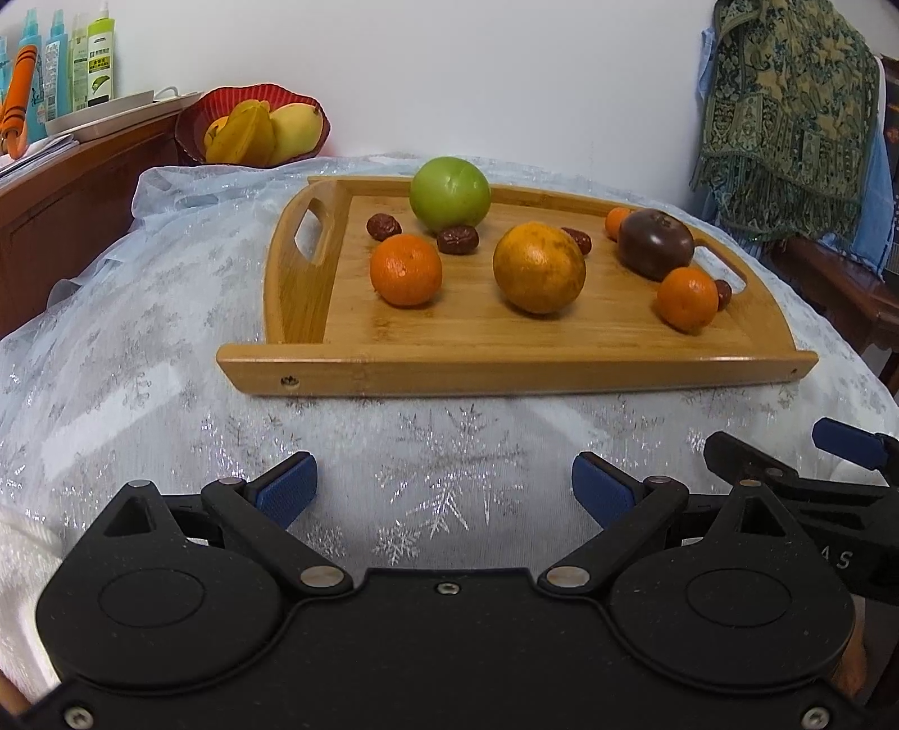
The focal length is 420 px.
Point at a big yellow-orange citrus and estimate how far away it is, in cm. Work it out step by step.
Location: (539, 268)
Opposite edges: (493, 255), (584, 283)
Apparent size = sqrt((584 - 493)**2 + (283 - 255)**2) = 95 px
Real size ~ 5.3 cm
Depth = focal length * real size / apparent size = 420 * 5.3 / 95 = 23.4 cm
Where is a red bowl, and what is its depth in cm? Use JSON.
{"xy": [191, 121], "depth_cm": 43.5}
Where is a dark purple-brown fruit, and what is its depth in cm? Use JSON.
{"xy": [654, 243], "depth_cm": 28.8}
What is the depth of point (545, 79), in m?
0.602
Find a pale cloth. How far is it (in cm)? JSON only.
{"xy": [140, 348], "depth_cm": 20.2}
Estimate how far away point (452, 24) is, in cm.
52.9
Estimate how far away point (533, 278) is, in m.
0.216
